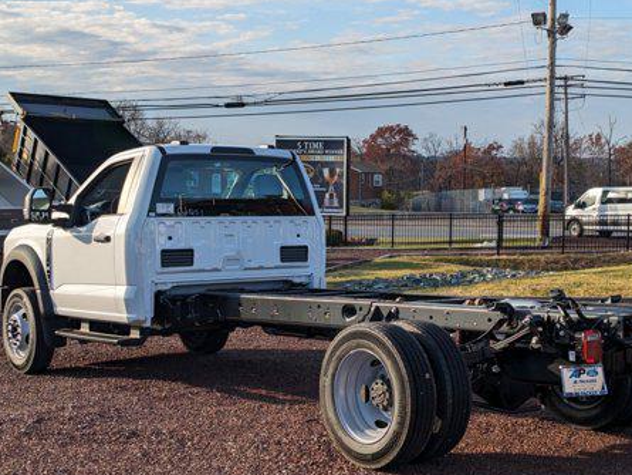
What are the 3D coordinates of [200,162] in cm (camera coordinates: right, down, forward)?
(-104, -67, 870)

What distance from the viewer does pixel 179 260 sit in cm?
837

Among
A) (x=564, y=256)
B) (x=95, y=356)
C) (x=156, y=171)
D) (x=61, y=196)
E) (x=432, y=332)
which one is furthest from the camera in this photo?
(x=564, y=256)

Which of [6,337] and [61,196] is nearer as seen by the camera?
[6,337]

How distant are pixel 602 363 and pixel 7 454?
4.00m

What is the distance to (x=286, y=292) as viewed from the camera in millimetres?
8398

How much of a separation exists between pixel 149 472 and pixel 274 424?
1442 millimetres

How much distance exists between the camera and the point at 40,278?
31.0 ft

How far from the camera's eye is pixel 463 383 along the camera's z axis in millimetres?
5811

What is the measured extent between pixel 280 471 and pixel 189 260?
2755mm

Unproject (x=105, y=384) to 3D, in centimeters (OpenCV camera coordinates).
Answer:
(-197, 138, 913)

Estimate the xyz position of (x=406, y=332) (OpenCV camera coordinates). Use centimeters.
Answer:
(57, 60, 606)

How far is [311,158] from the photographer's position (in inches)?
1234

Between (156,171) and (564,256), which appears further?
(564,256)

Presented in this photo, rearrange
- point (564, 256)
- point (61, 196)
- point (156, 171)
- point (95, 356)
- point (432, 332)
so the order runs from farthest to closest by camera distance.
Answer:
point (564, 256)
point (61, 196)
point (95, 356)
point (156, 171)
point (432, 332)

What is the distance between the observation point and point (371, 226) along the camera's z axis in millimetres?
42186

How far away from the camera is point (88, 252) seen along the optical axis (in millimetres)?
8813

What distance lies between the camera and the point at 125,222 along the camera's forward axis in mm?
8301

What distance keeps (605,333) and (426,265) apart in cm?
1540

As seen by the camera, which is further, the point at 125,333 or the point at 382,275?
the point at 382,275

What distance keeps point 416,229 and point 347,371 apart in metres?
35.1

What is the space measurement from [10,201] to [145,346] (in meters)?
6.51

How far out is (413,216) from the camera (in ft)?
117
